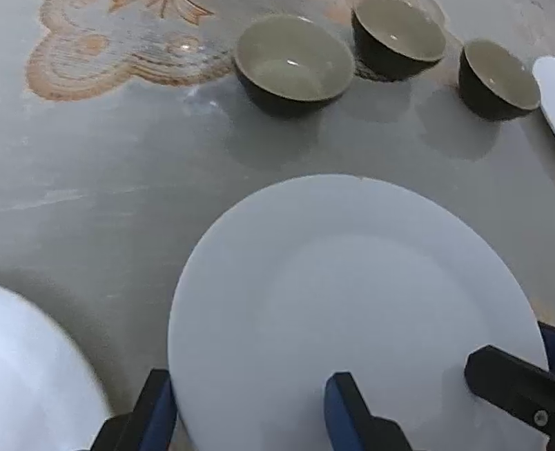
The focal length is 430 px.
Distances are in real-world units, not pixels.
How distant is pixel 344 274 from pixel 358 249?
1.3 centimetres

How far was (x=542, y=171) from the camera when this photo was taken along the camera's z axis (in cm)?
24.6

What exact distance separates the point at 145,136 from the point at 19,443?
15.0cm

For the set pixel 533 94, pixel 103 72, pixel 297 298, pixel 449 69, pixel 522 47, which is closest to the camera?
pixel 297 298

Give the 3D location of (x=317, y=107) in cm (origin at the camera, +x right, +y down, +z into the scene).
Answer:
(1.9, -5.6, 19.5)

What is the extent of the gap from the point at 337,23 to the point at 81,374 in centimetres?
25.5

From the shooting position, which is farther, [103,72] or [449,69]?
[449,69]

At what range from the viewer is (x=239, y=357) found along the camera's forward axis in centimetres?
12.2

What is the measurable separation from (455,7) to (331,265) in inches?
11.64

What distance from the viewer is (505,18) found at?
0.329m

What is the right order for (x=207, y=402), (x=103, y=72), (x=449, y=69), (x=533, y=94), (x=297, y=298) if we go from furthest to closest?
(x=449, y=69) > (x=533, y=94) > (x=103, y=72) > (x=297, y=298) > (x=207, y=402)

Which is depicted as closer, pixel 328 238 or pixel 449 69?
pixel 328 238

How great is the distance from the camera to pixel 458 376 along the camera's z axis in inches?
5.44

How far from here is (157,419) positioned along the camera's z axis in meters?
0.093

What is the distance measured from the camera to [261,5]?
0.256 metres

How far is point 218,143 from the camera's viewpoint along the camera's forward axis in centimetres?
20.2

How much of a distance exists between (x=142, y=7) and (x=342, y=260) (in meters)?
0.209

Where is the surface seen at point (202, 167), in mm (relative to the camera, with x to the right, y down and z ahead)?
(-35, -28, 195)

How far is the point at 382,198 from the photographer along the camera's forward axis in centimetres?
16.6

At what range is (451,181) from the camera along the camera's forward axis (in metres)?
0.222

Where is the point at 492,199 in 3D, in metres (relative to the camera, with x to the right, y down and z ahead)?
(0.125, -0.018, 0.223)

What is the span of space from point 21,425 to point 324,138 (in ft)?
0.631
